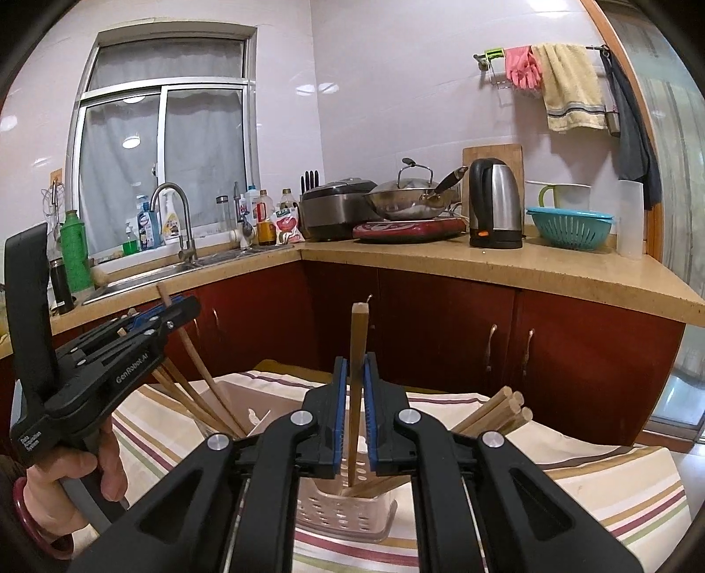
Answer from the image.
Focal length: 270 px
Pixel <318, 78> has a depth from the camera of 1.375 metres.
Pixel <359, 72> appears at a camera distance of 1.143 metres.
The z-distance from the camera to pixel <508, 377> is 0.479 metres.
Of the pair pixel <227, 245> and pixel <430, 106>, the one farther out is pixel <227, 245>.
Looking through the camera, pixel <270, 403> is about 0.232 metres away.
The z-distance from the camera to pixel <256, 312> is 0.856 metres.
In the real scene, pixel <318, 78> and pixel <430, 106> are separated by 0.954 metres, point to point.
